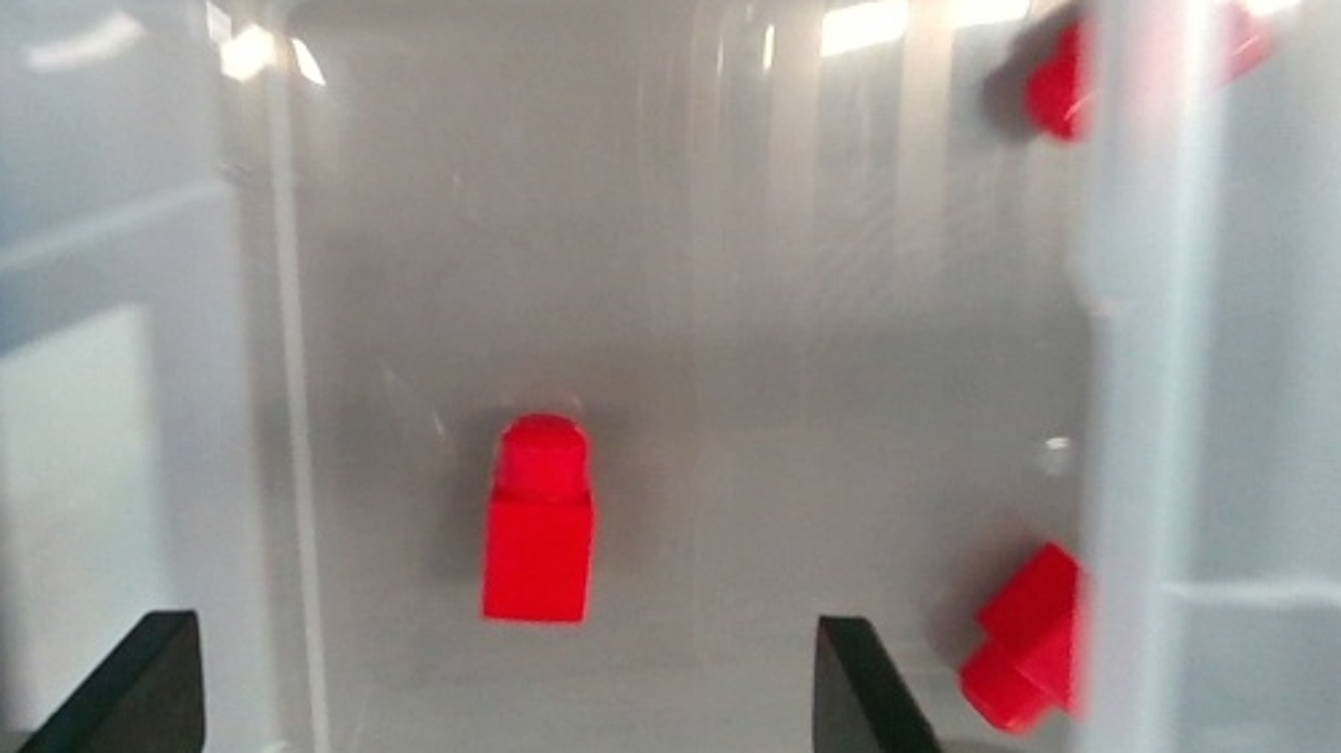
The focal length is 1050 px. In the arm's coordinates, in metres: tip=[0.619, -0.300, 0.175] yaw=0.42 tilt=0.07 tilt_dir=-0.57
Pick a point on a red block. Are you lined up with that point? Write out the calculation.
Red block: pixel (541, 523)
Where the gripper would land: (519, 396)
Gap right in the image: about 0.006 m
Gap up in the image: about -0.028 m
Image right, in the arm's axes = (cos(yaw), sin(yaw)) = (cos(0.42), sin(0.42)) = (0.913, 0.408)
Image up, in the arm's axes = (-sin(yaw), cos(yaw)) = (-0.408, 0.913)
Move = gap right * image right + gap up * image up = 0.006 * (0.913, 0.408) + (-0.028) * (-0.408, 0.913) = (0.017, -0.023) m
Goal = tip + move = (0.619, -0.300) + (0.017, -0.023) = (0.636, -0.323) m
Length of the move = sqrt(0.017^2 + (-0.023)^2) = 0.029 m
Lined up (within 0.02 m)? 0.029 >= 0.02, so no
